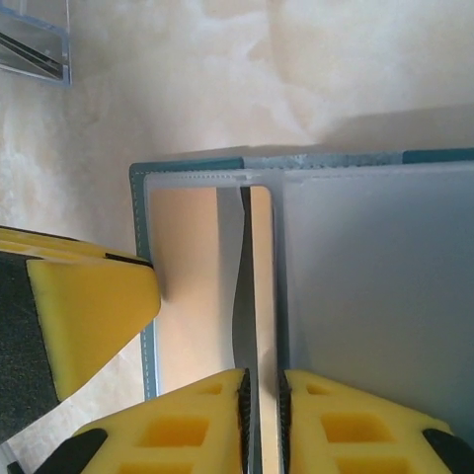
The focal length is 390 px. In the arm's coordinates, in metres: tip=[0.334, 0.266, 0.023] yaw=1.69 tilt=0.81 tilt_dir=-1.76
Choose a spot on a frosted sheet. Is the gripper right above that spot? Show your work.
Frosted sheet: pixel (422, 316)
Where the gripper would land: (276, 382)
Gap right in the image ≈ 0.033 m
Gap up in the image ≈ 0.027 m
Image right, in the arm's axes = (cos(yaw), sin(yaw)) = (cos(1.69), sin(1.69)) = (-0.119, 0.993)
Image up, in the arm's axes = (-sin(yaw), cos(yaw)) = (-0.993, -0.119)
Move = gap right * image right + gap up * image up = 0.033 * (-0.119, 0.993) + 0.027 * (-0.993, -0.119) = (-0.031, 0.030) m
Goal = tip + move = (0.334, 0.266) + (-0.031, 0.030) = (0.303, 0.296) m
Distance to move = sqrt((-0.031)^2 + 0.030^2) = 0.043 m
Lined up (within 0.02 m)? 0.043 >= 0.02, so no
